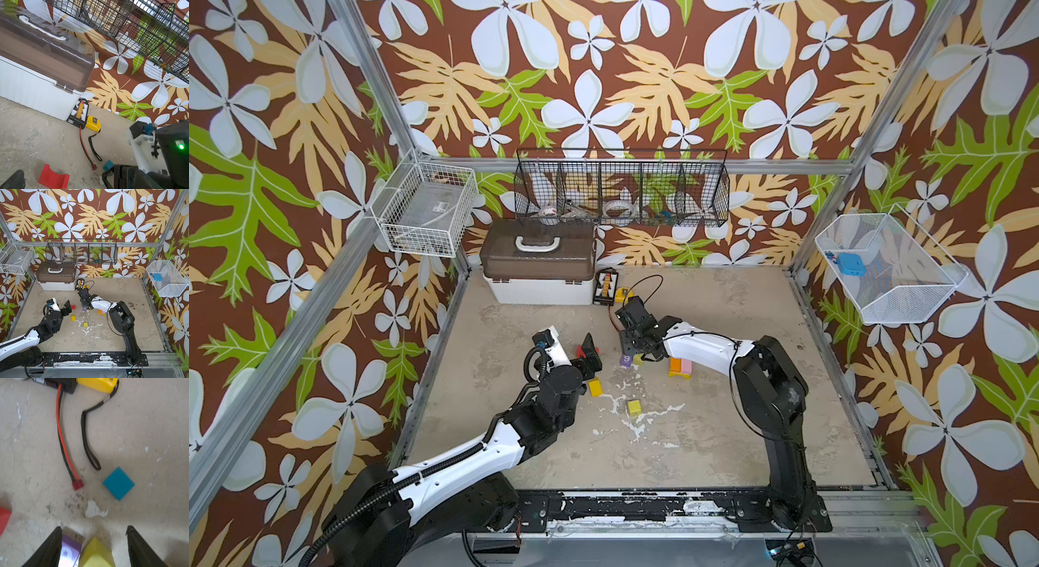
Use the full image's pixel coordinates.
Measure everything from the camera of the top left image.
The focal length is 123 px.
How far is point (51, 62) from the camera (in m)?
0.310
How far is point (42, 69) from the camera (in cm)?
31.9
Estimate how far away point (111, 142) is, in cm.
46.0
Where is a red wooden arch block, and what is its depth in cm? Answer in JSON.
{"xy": [53, 178], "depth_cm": 27.6}
